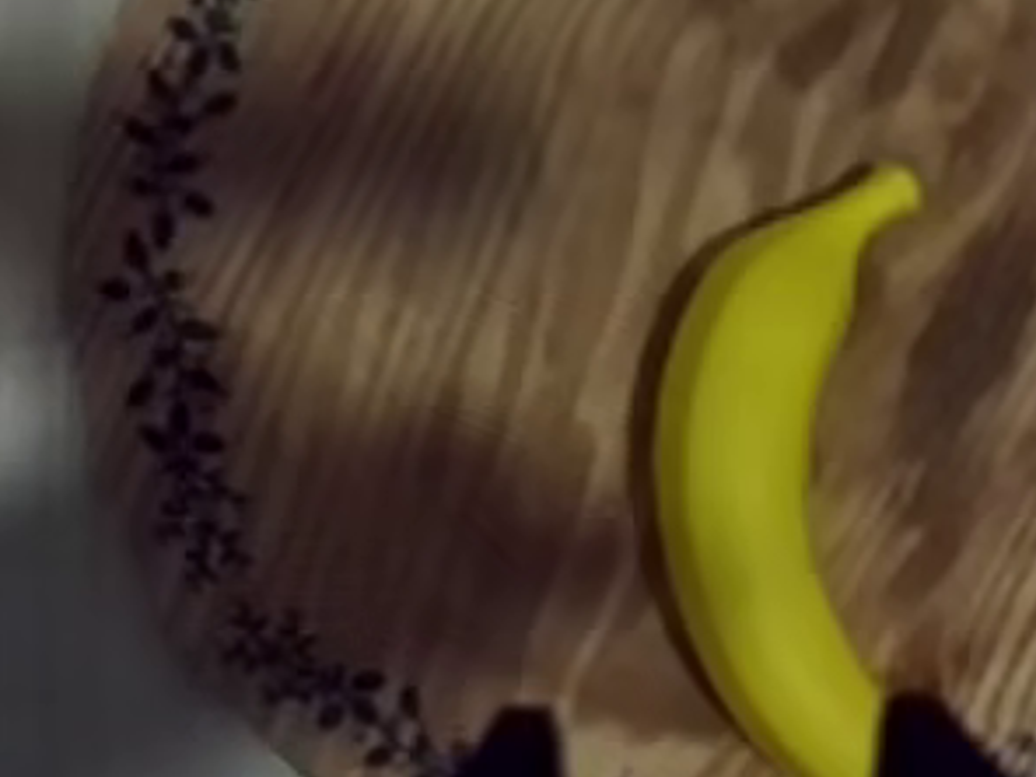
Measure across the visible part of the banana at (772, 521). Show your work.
Physical size ≈ 11.9 cm
Edge pixels: (757, 747), (794, 216)
Size in pixels = √((794 − 757)² + (747 − 216)²) = 532 px
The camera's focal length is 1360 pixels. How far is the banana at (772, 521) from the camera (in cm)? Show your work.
Depth = focal length × physical size ÷ size in pixels = 1360 × 11.9 ÷ 532 = 30.4 cm
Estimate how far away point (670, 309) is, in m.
0.32
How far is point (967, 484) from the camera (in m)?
0.33
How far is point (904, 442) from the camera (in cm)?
32.4
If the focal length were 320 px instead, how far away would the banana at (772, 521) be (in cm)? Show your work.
Depth = focal length × physical size ÷ size in pixels = 320 × 11.9 ÷ 532 = 7.2 cm
